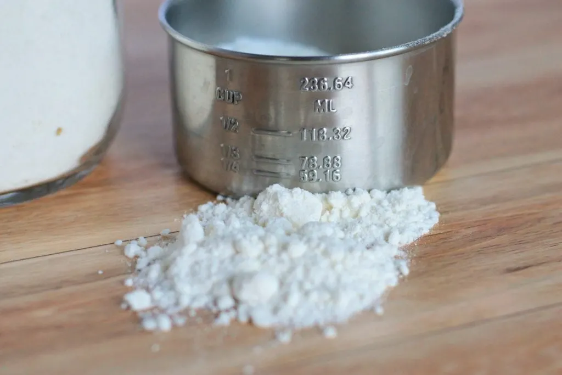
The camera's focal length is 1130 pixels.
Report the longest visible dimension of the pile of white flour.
About 8.5 centimetres.
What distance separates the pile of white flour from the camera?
About 29.4 centimetres.
